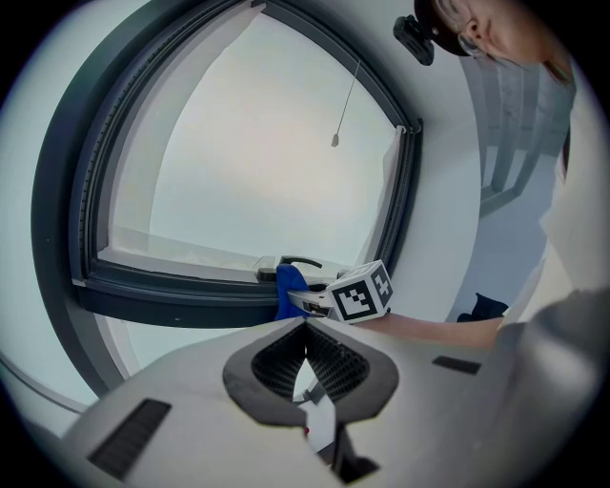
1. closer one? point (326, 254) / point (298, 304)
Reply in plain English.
Point (298, 304) is in front.
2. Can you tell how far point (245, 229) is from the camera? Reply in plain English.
I'd say 29.7cm.
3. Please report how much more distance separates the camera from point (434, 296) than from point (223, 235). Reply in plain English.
By about 10.6cm.
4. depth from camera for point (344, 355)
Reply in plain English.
Estimated at 6.6cm.
